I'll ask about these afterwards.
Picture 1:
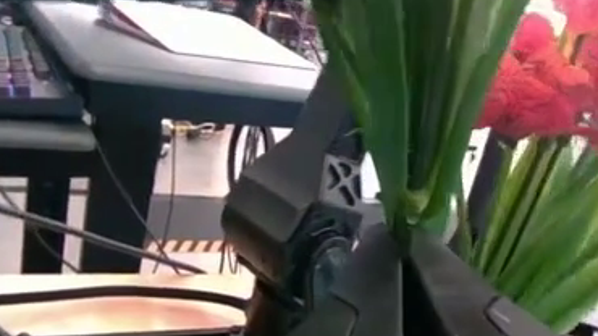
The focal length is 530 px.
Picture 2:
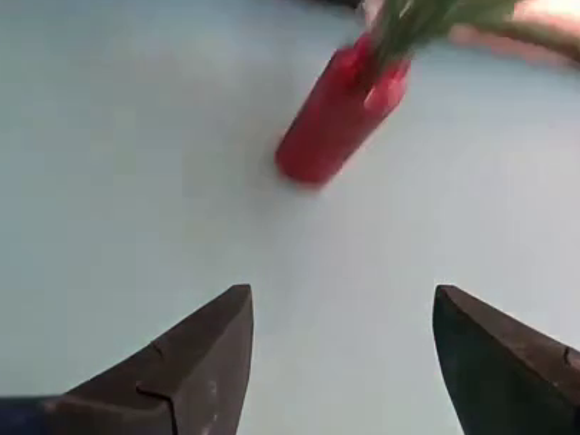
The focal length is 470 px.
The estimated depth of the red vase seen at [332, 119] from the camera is 30.5cm.
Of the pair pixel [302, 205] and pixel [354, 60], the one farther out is pixel [302, 205].
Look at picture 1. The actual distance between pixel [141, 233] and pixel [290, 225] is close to 41.2cm.
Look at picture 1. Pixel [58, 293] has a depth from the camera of 41.9cm.
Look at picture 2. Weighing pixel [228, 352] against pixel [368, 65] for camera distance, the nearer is pixel [228, 352].
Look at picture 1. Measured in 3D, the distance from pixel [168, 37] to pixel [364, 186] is 58.5cm.
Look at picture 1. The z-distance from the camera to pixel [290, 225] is 31.0cm.
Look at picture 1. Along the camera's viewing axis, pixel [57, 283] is 43.7cm out.
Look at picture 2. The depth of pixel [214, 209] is 34.3cm.
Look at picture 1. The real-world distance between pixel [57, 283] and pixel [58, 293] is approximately 2.1cm.
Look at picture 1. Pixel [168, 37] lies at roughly 82.7cm from the camera.
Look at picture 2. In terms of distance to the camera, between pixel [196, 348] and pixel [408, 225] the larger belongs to pixel [408, 225].
